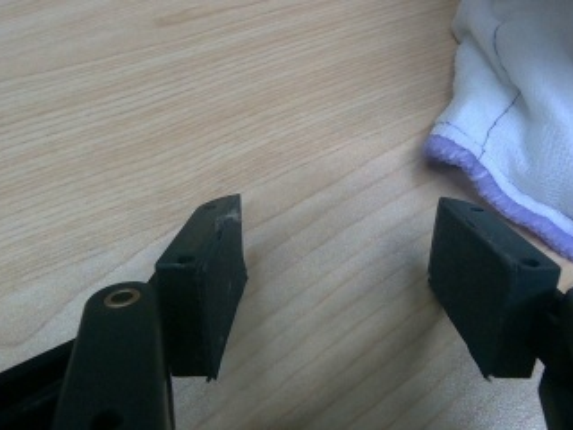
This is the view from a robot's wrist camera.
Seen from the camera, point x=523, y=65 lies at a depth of 12 centimeters.
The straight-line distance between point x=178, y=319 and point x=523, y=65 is 12 centimeters.
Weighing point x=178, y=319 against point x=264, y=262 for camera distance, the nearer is point x=178, y=319.
